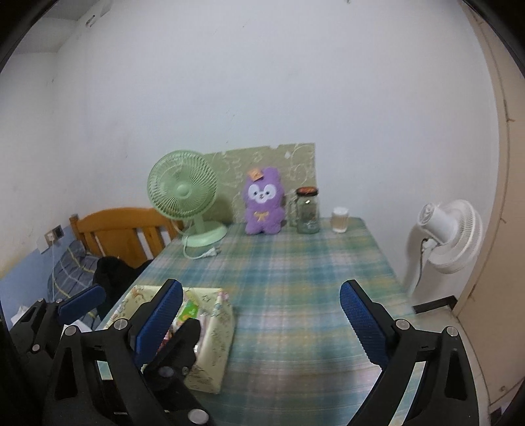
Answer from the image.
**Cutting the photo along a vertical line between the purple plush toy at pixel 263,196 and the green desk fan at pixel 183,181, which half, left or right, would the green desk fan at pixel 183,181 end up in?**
left

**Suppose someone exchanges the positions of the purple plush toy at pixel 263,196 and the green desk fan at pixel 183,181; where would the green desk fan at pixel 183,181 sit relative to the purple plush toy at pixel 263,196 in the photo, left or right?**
right

